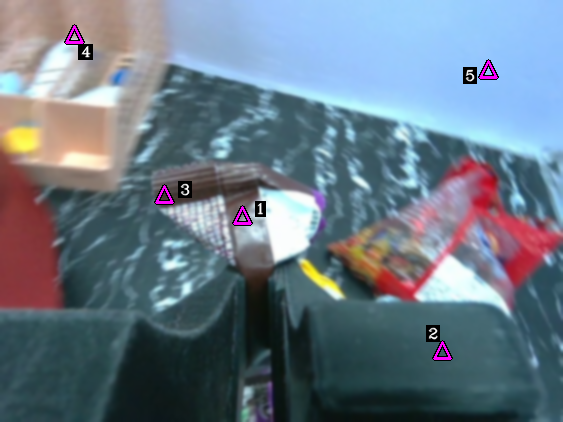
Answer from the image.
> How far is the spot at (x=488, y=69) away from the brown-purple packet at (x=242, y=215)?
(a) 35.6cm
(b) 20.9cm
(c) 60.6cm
(c)
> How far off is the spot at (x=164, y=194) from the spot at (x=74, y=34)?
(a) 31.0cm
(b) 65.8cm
(b)
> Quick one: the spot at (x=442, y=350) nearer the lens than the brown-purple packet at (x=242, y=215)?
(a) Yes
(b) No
(a)
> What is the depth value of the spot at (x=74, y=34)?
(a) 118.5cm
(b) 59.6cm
(b)
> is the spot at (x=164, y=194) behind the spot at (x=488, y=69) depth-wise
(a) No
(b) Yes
(a)
